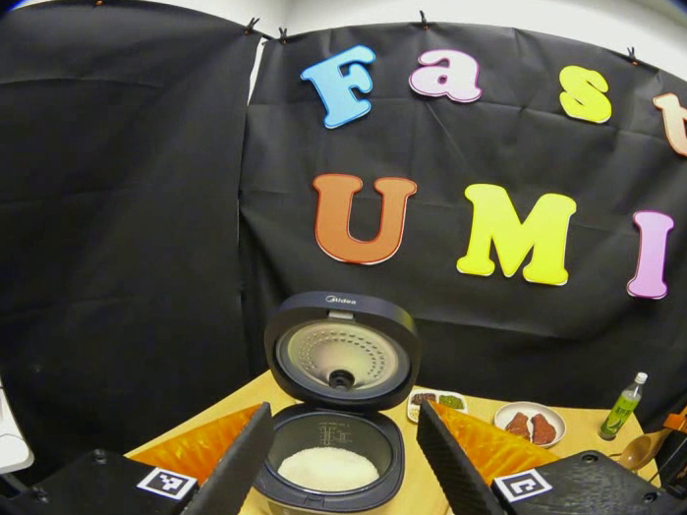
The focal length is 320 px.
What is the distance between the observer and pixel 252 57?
2.941ft

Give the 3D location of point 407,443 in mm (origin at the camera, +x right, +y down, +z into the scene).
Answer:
(124, 422, 516)

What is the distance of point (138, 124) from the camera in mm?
659

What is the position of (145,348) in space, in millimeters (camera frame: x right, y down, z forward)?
(-601, 298, 774)

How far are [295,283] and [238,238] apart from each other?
0.267 meters

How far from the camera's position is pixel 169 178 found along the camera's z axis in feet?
2.579

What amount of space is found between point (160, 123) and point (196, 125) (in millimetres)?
123

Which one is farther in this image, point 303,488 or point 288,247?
point 288,247

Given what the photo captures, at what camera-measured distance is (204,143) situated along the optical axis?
853 mm

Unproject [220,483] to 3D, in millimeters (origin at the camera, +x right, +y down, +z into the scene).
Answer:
(-40, 79, 68)

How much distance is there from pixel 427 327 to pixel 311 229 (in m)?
0.484

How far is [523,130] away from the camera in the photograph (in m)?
0.709

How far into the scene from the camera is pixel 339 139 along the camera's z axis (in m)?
0.914

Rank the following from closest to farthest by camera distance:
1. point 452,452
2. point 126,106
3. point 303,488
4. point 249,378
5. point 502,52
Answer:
point 452,452 < point 303,488 < point 126,106 < point 502,52 < point 249,378

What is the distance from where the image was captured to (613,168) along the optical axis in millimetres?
605

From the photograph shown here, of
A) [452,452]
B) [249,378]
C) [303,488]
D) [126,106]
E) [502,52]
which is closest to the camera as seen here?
[452,452]

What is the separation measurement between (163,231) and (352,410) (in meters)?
0.737

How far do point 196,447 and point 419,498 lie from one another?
0.481 m

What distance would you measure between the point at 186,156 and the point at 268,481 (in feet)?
3.026

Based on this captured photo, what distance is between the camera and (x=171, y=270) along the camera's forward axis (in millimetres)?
834

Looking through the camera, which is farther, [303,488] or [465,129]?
[465,129]

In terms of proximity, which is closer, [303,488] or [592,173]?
[303,488]

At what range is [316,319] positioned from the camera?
0.371 m
